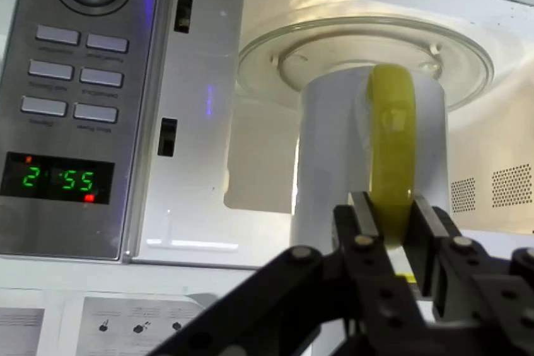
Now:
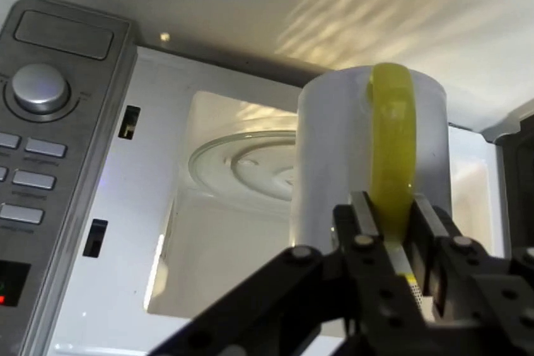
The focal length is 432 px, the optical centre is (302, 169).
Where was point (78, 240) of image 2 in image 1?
[152, 139]
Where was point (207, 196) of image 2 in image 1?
[250, 101]
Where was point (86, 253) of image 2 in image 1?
[160, 152]
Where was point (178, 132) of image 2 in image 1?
[235, 23]
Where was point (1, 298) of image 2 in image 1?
[92, 197]
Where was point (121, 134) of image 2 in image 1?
[176, 28]
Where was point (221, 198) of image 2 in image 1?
[264, 103]
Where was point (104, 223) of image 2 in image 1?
[174, 122]
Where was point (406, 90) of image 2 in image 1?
moved
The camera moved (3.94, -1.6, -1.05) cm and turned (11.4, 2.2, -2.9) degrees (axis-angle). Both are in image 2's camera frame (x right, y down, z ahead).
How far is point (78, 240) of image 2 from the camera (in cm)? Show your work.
In image 1: (152, 139)
Lens distortion: small
With the camera's turn undone = (152, 139) rotated by (-11.4, -2.2, 2.9) degrees = (132, 217)
Parallax in x = 132 − 78 = 54 px
Pixels from centre = 132 − 302 = -170 px
Depth = (focal length × move right − pixels from centre × move ahead) / parallax = (432 × 3.94 − (-170) × (-1.05)) / 54 = (1702.08 − 178.5) / 54 = 1523.58 / 54 = 28.2 cm
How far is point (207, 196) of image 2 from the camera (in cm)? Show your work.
In image 1: (250, 101)
Lens distortion: small
With the camera's turn undone = (250, 101) rotated by (-11.4, -2.2, 2.9) degrees = (235, 184)
Parallax in x = 235 − 207 = 28 px
Pixels from centre = 235 − 302 = -67 px
Depth = (focal length × move right − pixels from centre × move ahead) / parallax = (432 × 3.94 − (-67) × (-1.05)) / 28 = (1702.08 − 70.35) / 28 = 1631.73 / 28 = 58.3 cm
